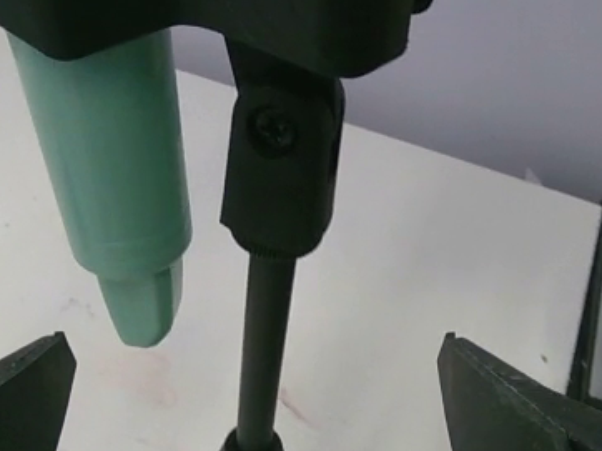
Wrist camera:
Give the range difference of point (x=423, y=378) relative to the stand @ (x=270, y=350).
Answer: Around 0.248 meters deeper.
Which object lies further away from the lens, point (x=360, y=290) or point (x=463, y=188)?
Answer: Point (x=463, y=188) lies farther out.
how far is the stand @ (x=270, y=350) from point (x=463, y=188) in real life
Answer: Somewhere around 0.460 meters.
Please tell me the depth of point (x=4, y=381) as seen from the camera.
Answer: 0.112 meters from the camera.
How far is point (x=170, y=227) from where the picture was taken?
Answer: The depth is 0.153 meters.
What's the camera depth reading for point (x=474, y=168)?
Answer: 0.636 meters from the camera.
